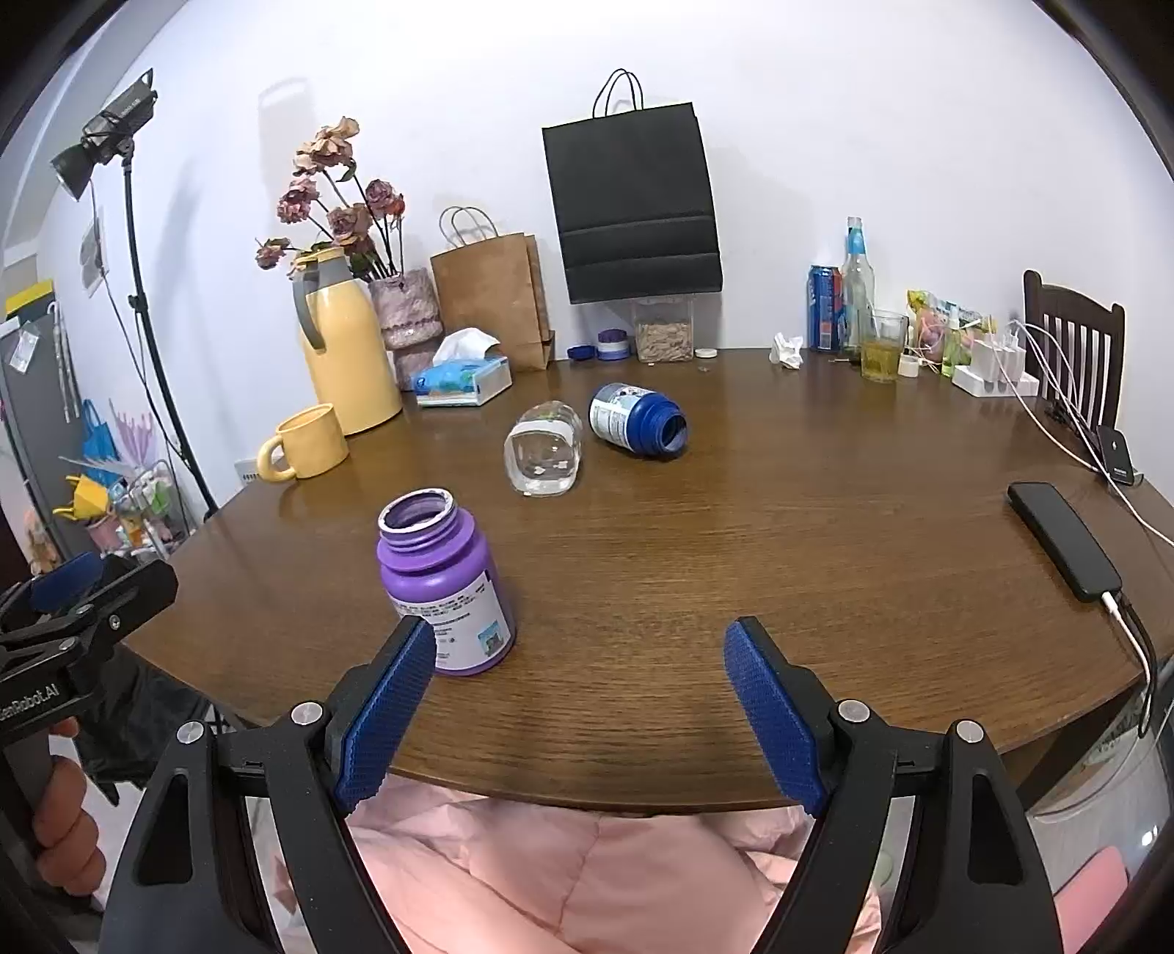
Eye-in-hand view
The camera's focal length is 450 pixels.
If something is placed just left of the purple bottle at (438, 571) in the picture, is it on the side of the purple bottle at (438, 571) that faces the blue bottle at (637, 419)?

No.

Hauling the purple bottle at (438, 571) over to the blue bottle at (637, 419), which side of the purple bottle at (438, 571) is the leading side, right or left?

Right.

If depth keying removed only the more distant of the purple bottle at (438, 571) and the blue bottle at (637, 419), would the blue bottle at (637, 419) disappear from the picture?

Yes.

Which way should I slide the picture under the crop box to centre the cup, left or right?

Right.

If you scatter-plot the objects' pixel coordinates on matplotlib's default y-up axes without inverting them, which of the purple bottle at (438, 571) or the blue bottle at (637, 419) is plotted lower?

The blue bottle.

Suppose a sound pulse were emitted from the camera. Which would it hit later, the purple bottle at (438, 571) or the blue bottle at (637, 419)?

The blue bottle.

